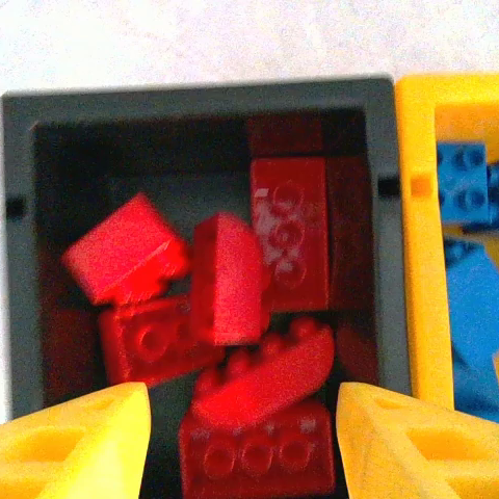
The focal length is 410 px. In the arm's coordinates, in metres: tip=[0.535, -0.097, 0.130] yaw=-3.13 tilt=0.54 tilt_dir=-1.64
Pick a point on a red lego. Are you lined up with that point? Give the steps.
Red lego: pixel (282, 457)
Going straight down, the gripper lands at: (233, 350)
Offset right in the image ≈ 0.019 m
Offset up in the image ≈ -0.044 m
Image right, in the arm's axes = (cos(yaw), sin(yaw)) = (cos(-3.13), sin(-3.13)) = (-1.000, -0.012)
Image up, in the arm's axes = (-sin(yaw), cos(yaw)) = (0.012, -1.000)
Move = offset right · image right + offset up · image up = 0.019 · (-1.000, -0.012) + (-0.044) · (0.012, -1.000) = (-0.020, 0.044) m
New position = tip + move = (0.535, -0.097) + (-0.020, 0.044) = (0.515, -0.053) m
Length of the move = √((-0.020)² + 0.044²) = 0.048 m
Lined up (within 0.02 m)? 0.048 ≥ 0.02, so no
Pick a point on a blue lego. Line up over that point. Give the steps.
Blue lego: pixel (460, 160)
Going straight down, the gripper lands at: (233, 350)
Offset right in the image ≈ 0.089 m
Offset up in the image ≈ 0.075 m
Image right, in the arm's axes = (cos(yaw), sin(yaw)) = (cos(-3.13), sin(-3.13)) = (-1.000, -0.012)
Image up, in the arm's axes = (-sin(yaw), cos(yaw)) = (0.012, -1.000)
Move = offset right · image right + offset up · image up = 0.089 · (-1.000, -0.012) + 0.075 · (0.012, -1.000) = (-0.088, -0.076) m
New position = tip + move = (0.535, -0.097) + (-0.088, -0.076) = (0.447, -0.173) m
Length of the move = √((-0.088)² + (-0.076)²) = 0.116 m
Already lined up (within 0.02 m)? 0.116 ≥ 0.02, so no
